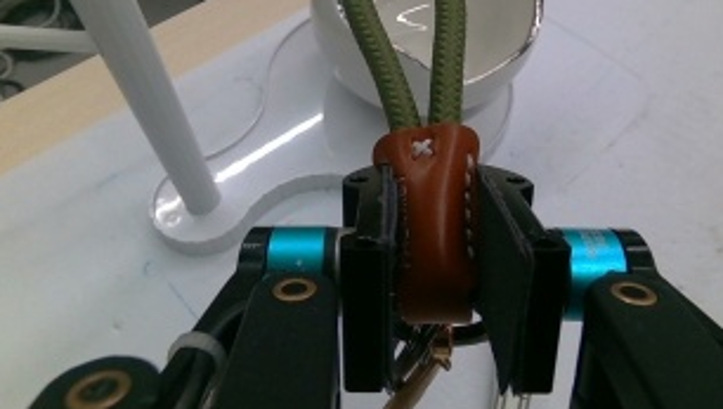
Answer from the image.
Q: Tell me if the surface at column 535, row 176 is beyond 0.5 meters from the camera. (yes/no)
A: no
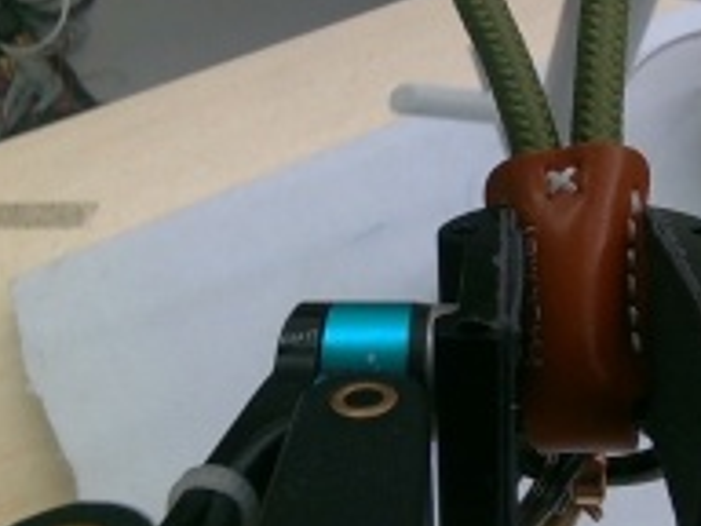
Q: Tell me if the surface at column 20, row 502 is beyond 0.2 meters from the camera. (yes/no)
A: yes
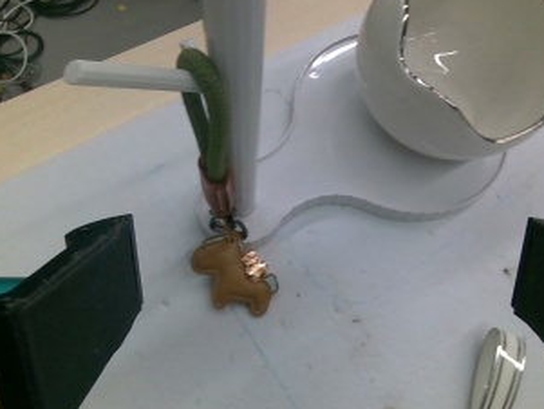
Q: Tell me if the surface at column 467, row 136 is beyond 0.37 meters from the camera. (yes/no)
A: no
